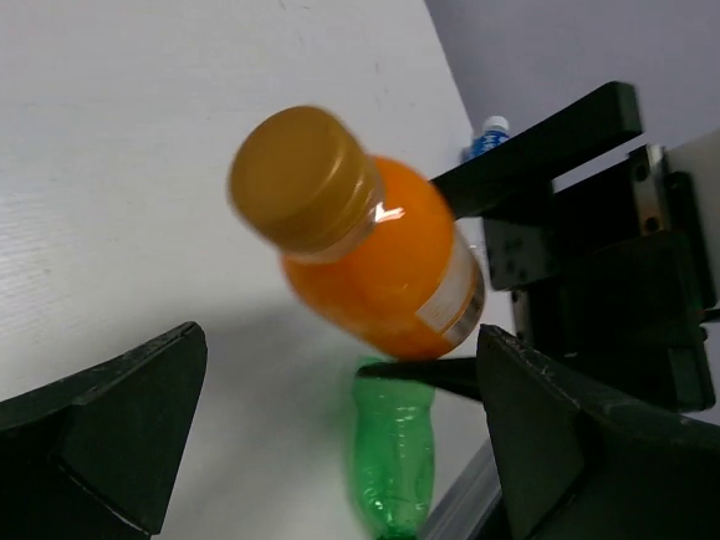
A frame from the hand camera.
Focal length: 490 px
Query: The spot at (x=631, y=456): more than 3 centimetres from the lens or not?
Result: yep
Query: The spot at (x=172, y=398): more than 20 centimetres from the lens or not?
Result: nope
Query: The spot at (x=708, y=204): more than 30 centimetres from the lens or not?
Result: nope
